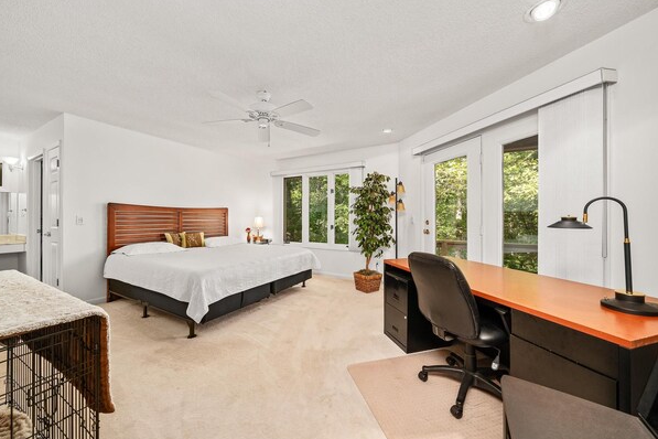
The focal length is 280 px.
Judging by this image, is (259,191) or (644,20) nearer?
(644,20)

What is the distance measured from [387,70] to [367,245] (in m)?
2.68

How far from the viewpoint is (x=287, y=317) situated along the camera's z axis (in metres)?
3.26

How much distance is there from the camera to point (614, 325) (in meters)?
1.15

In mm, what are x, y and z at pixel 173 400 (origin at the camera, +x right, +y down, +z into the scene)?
(-1022, 1189, 1819)

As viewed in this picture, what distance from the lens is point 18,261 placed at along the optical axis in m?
4.26

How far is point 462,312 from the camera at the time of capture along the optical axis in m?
1.67

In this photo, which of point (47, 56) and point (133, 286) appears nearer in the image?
point (47, 56)

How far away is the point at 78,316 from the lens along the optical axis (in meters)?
0.86

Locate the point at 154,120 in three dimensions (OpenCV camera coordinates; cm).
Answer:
(-230, -131, 359)

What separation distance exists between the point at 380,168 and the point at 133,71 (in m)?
3.66

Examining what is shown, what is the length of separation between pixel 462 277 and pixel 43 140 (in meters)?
5.50

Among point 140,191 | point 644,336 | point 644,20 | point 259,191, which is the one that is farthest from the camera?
point 259,191

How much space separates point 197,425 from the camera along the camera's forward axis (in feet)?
5.32

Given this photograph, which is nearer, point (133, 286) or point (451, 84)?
point (451, 84)

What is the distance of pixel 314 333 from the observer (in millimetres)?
2845

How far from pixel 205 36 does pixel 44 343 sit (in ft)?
6.44

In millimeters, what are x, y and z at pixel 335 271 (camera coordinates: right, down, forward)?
(125, 1016, 5410)

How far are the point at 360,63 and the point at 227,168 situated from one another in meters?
4.10

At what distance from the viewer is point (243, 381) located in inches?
80.5

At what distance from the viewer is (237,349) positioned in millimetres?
2507

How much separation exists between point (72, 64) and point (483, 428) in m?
3.99

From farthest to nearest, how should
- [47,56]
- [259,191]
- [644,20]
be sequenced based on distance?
[259,191], [47,56], [644,20]
